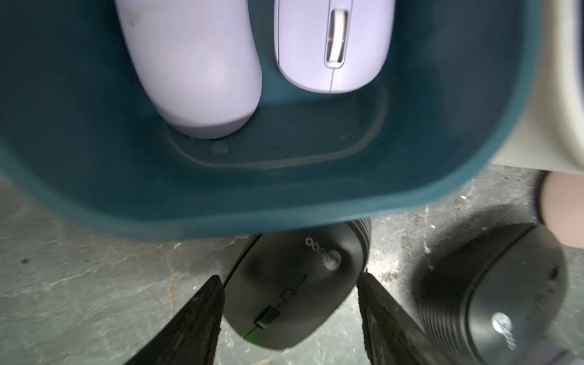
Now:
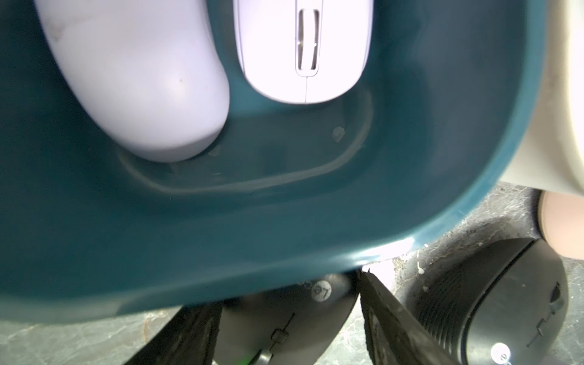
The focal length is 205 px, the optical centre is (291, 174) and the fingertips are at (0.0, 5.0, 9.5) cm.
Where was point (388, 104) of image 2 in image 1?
[403, 97]
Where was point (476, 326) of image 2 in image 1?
[479, 296]
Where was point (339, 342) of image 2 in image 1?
[348, 312]
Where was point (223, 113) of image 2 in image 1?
[257, 99]
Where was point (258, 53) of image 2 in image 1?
[293, 47]
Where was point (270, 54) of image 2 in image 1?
[304, 47]
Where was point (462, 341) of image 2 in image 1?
[465, 309]
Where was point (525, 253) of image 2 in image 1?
[526, 235]
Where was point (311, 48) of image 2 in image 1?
[339, 43]
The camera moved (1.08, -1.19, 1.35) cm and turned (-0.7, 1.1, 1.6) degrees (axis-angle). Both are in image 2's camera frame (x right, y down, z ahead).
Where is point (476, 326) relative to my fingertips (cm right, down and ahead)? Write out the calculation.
Match in image 1: (479, 296)
Lens distortion: small
Corrected for the turn = (479, 296) rotated by (0.7, -1.1, -1.6) degrees = (474, 285)
Disparity in y = 285 - 326 = -41 px
Pixels from centre = 285 - 174 = 111 px
Depth = (focal length · move down - pixels from centre · move ahead) / disparity = (205 · (-1.19) - 111 · 1.35) / (-41) = (-243.95 - 149.85) / (-41) = -393.8 / (-41) = 9.6 cm
Right of the camera ≈ 8.7 cm
Down from the camera ≈ 6.7 cm
From the fingertips = (right, down, depth) - fingertips = (8.7, 6.7, 9.6) - (0.0, 5.0, 9.5) = (8.7, 1.7, 0.1) cm
Between the fingers? no
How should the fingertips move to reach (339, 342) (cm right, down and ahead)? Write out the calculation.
Match in image 1: (348, 312)
Lens distortion: small
Corrected for the turn = (348, 312) rotated by (0.7, -1.1, -1.6) degrees = (347, 306)
Disparity in y = 306 - 342 = -36 px
Pixels from centre = 306 - 174 = 132 px
Depth = (focal length · move down - pixels from centre · move ahead) / disparity = (205 · (-1.19) - 132 · 1.35) / (-36) = (-243.95 - 178.2) / (-36) = -422.15 / (-36) = 11.7 cm
Right of the camera ≈ 2.8 cm
Down from the camera ≈ 9.0 cm
From the fingertips = (right, down, depth) - fingertips = (2.8, 9.0, 11.7) - (0.0, 5.0, 9.5) = (2.8, 4.0, 2.2) cm
Between the fingers? no
